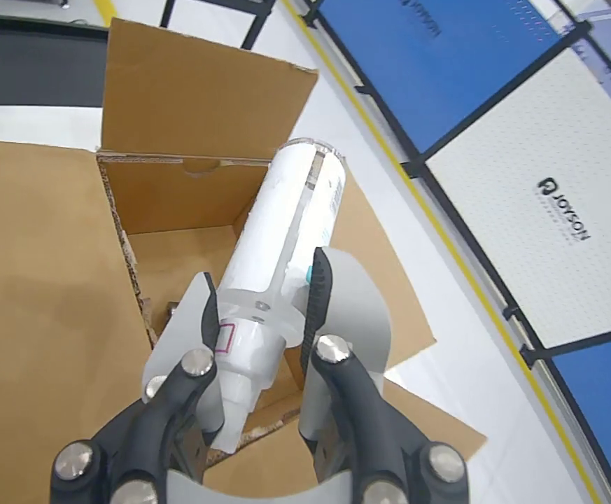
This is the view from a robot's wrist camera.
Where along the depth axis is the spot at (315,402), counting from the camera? In camera coordinates, the spot at (315,402) has a depth of 8.6 centimetres.
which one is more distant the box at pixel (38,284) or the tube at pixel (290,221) Seen from the camera, of the box at pixel (38,284) and the tube at pixel (290,221) the further one is the box.
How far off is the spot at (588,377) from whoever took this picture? The spot at (588,377) sits 207.9 centimetres from the camera.
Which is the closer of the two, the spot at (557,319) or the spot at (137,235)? Comparing the spot at (557,319) and the spot at (137,235), the smaller distance from the camera belongs to the spot at (137,235).
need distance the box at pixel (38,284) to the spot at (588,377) The direct distance between the box at pixel (38,284) and the spot at (588,377) works out to 276.4 centimetres.
